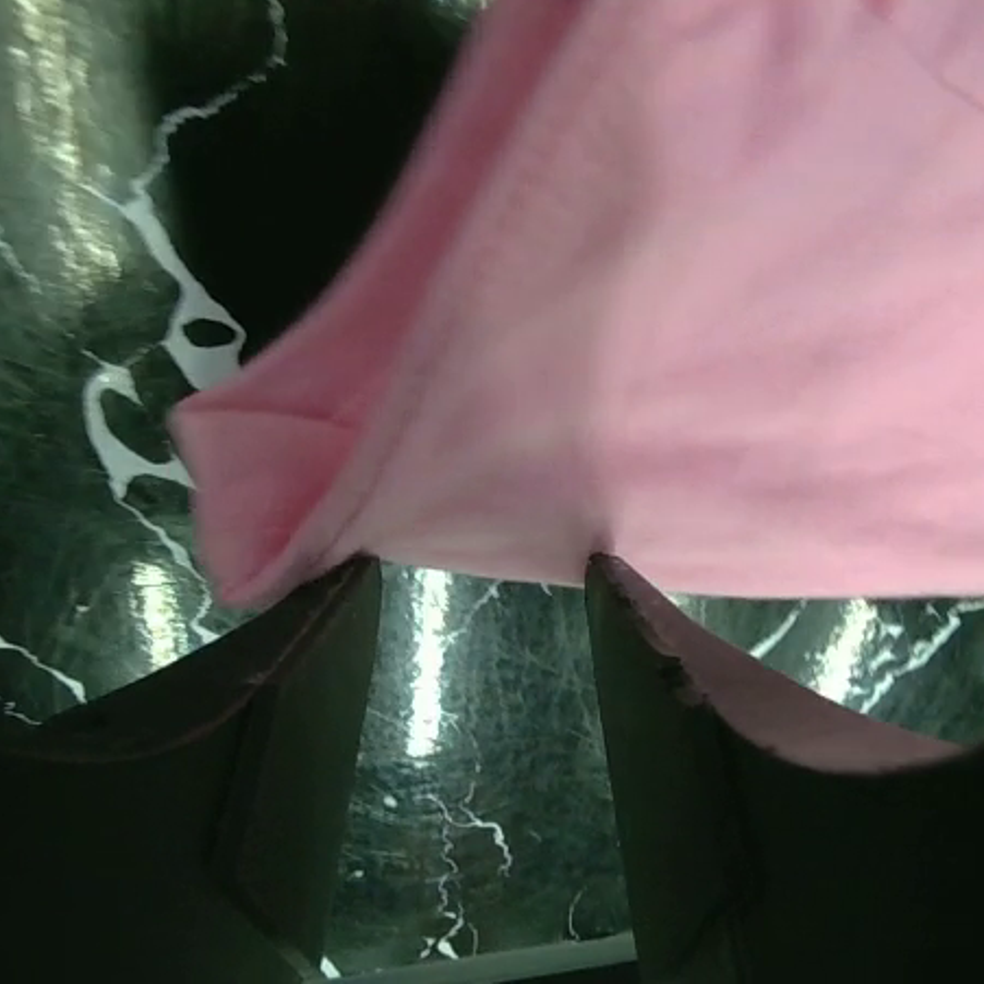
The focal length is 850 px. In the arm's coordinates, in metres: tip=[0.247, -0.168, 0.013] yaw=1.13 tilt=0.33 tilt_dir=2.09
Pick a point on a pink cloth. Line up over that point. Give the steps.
Pink cloth: pixel (762, 280)
Where the gripper would land: (472, 561)
Offset right in the picture ≈ 0.044 m
Offset up in the picture ≈ 0.052 m
Picture right, in the arm's axes = (cos(yaw), sin(yaw)) = (cos(1.13), sin(1.13)) = (0.427, 0.904)
Picture up, in the arm's axes = (-sin(yaw), cos(yaw)) = (-0.904, 0.427)
Move = offset right × picture right + offset up × picture up = 0.044 × (0.427, 0.904) + 0.052 × (-0.904, 0.427) = (-0.028, 0.062) m
Target = tip + move = (0.247, -0.168) + (-0.028, 0.062) = (0.219, -0.106) m
Length of the move = √((-0.028)² + 0.062²) = 0.068 m
Lined up before moving (within 0.02 m)? 0.068 ≥ 0.02, so no
